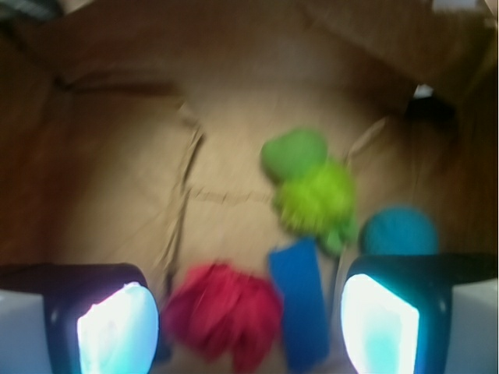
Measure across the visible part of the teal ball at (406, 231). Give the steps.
True size ≈ 4.0 cm
Opposite edges: (362, 231), (436, 231)
Size in the image = 436 - 362 = 74 px
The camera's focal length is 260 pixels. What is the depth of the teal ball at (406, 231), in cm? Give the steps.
Distance = focal length · true size / size in the image = 260 · 4.0 / 74 = 14.1 cm
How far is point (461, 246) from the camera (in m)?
0.141
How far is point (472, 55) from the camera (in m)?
0.093
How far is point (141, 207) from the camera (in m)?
0.162
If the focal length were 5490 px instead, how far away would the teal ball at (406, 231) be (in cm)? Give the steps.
Distance = focal length · true size / size in the image = 5490 · 4.0 / 74 = 296.8 cm
